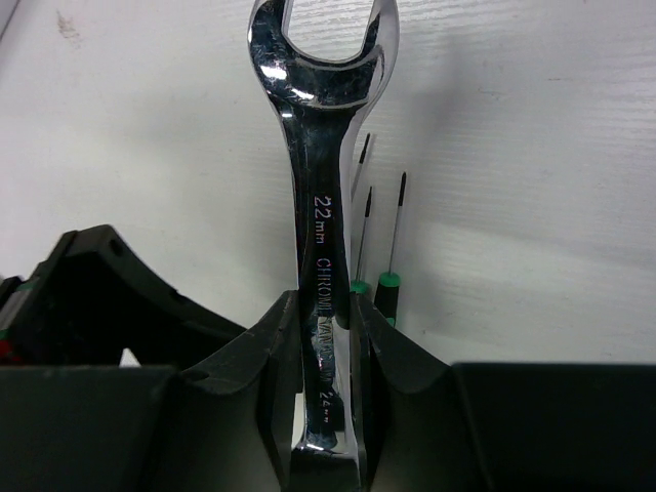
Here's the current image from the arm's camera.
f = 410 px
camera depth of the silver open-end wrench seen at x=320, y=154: 4.9 inches
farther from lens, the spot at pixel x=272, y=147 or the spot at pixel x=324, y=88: the spot at pixel x=272, y=147
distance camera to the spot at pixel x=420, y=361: 3.2 inches
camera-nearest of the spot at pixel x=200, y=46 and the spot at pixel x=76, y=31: the spot at pixel x=200, y=46
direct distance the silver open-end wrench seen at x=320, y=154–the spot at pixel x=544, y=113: 3.3 inches
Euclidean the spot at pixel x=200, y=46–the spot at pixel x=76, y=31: 3.8 inches
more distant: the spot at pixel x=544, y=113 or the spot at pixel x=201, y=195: the spot at pixel x=201, y=195
